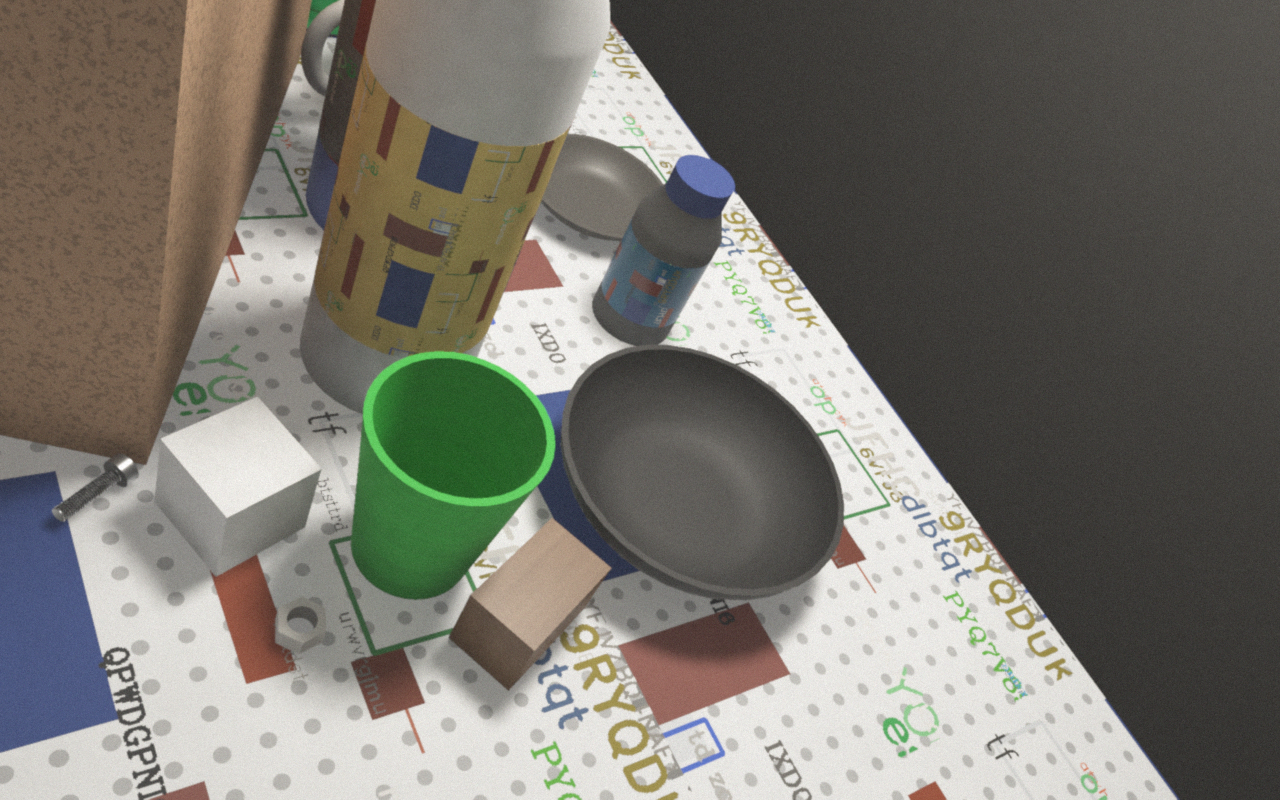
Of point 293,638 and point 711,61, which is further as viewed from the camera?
point 711,61

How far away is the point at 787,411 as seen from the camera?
51.0 centimetres

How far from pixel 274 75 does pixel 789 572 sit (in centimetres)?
32.7

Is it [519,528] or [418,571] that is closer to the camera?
[418,571]

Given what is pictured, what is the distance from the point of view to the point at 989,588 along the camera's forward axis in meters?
0.531

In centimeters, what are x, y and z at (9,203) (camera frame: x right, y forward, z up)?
(-18.4, 31.1, 5.7)

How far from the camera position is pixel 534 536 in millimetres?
407

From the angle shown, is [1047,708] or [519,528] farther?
[1047,708]

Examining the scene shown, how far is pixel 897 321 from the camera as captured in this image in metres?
0.907

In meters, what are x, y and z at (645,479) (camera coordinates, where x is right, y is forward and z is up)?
(0.003, 0.486, -0.036)

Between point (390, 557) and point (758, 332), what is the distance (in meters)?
0.279

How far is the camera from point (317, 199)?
51.1 cm

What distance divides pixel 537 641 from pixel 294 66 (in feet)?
1.205

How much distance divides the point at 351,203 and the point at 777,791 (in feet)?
0.903

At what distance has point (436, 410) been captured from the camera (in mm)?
402

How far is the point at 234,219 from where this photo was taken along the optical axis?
0.483m

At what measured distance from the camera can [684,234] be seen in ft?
1.637
